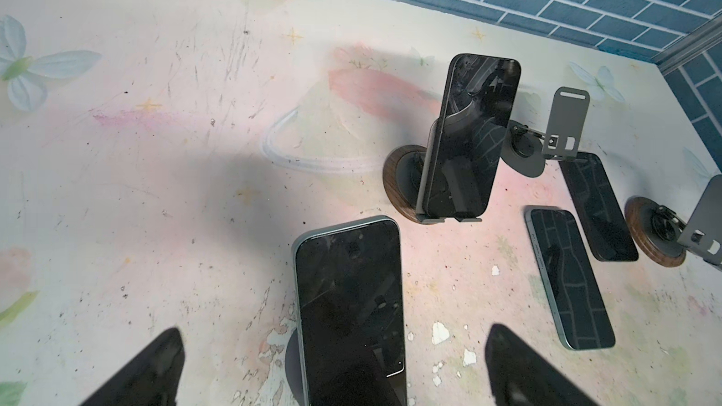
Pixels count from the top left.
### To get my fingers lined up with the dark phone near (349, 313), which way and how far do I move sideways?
1.2 cm to the right

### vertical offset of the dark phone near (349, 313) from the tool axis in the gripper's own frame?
7.5 cm down

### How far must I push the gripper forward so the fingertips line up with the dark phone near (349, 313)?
approx. 6.9 cm

